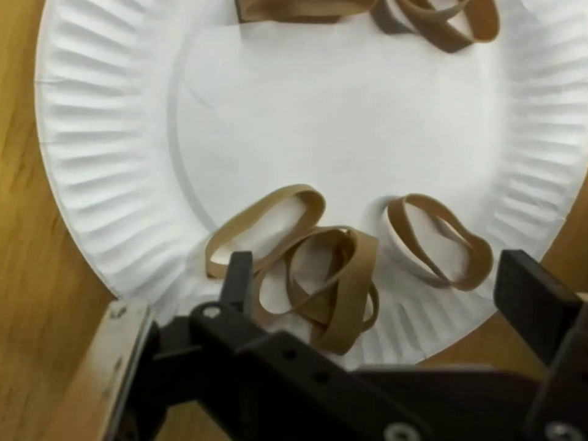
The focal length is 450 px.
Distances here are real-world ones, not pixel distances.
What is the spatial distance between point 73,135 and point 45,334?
8.5 cm

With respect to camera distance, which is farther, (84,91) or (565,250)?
(565,250)

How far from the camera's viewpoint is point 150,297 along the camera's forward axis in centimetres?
18.1

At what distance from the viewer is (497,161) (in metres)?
0.204

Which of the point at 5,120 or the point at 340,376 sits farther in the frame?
the point at 5,120

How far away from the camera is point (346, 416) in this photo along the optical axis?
0.236 feet

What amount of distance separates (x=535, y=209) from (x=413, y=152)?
0.067m

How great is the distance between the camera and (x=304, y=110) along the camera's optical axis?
18.3cm

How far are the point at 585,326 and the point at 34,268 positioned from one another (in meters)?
0.185

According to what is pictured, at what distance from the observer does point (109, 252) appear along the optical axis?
17.4 centimetres

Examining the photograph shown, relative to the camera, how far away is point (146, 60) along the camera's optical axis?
0.537 feet

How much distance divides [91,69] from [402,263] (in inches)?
5.87

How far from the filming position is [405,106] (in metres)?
0.191

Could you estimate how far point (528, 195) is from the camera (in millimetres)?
208

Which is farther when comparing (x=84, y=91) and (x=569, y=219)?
(x=569, y=219)

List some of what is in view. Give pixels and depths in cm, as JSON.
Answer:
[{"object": "white plate", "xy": [334, 123], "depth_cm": 18.6}]

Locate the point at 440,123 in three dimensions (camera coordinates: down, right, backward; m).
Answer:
(-0.042, 0.064, -0.195)

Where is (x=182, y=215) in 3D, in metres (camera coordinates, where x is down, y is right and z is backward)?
(-0.002, -0.045, -0.181)
